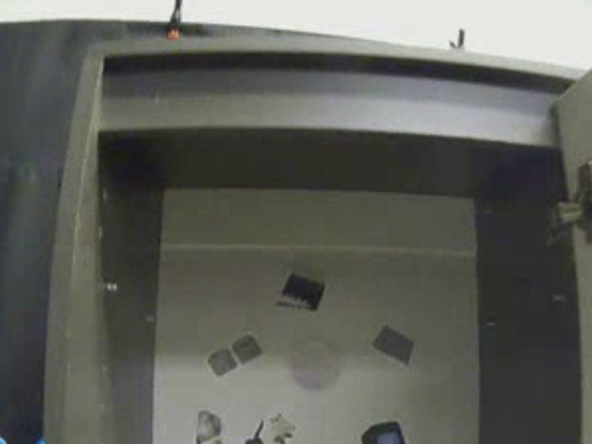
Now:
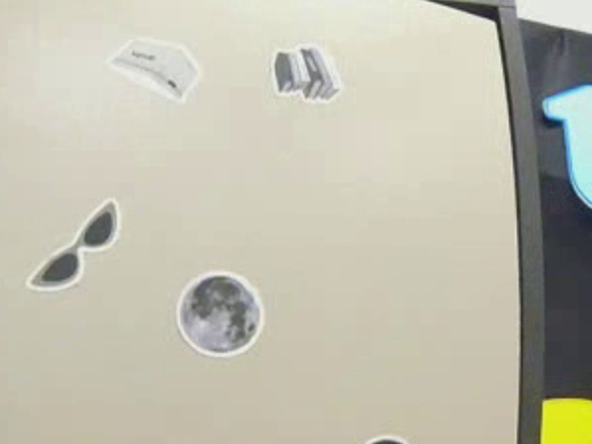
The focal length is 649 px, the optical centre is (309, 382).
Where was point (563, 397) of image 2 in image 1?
out of view
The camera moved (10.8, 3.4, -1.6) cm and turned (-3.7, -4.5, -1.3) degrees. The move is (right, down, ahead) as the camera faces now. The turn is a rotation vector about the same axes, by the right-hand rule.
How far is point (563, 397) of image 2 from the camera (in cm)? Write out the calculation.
In image 1: out of view, so can't triangulate
Depth ≈ 99.5 cm
